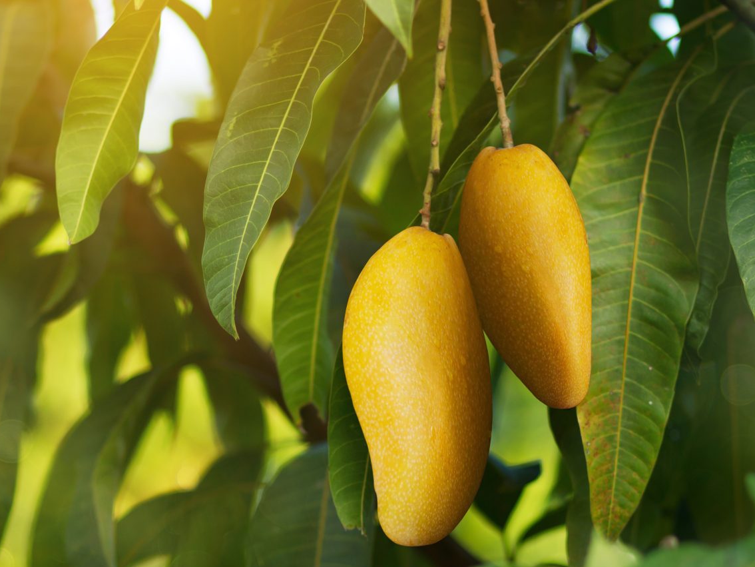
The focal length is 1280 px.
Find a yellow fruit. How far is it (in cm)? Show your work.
Position in the image: (419, 384)
Endpoints: (409, 230), (428, 543)
Span in pixels = √((428 − 409)² + (543 − 230)²) = 314 px
Actual span ≈ 11.8 cm
Distance from the camera = focal length × actual span ÷ span in pixels = 1280 × 11.8 ÷ 314 = 48.1 cm
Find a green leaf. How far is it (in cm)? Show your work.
Position in the image: (636, 282)
Endpoints: (616, 536), (648, 74)
Span in pixels = √((648 − 616)² + (536 − 74)²) = 463 px
Actual span ≈ 20.5 cm
Distance from the camera = focal length × actual span ÷ span in pixels = 1280 × 20.5 ÷ 463 = 56.7 cm
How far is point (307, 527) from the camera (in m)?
0.76
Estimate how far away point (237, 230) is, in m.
0.54
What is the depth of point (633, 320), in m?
0.56
